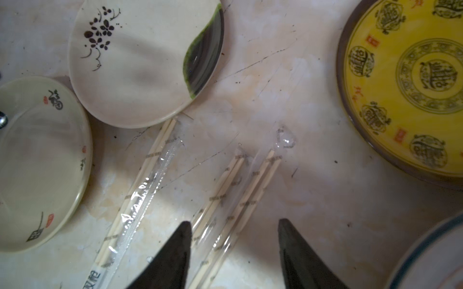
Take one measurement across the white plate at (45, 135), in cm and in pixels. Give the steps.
True size ≈ 14.3 cm
Edges: (46, 77), (46, 241)
Size in the image = 241 - 77 = 164 px
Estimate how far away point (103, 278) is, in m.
0.142
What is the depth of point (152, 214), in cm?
14.3
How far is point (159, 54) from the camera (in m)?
0.160
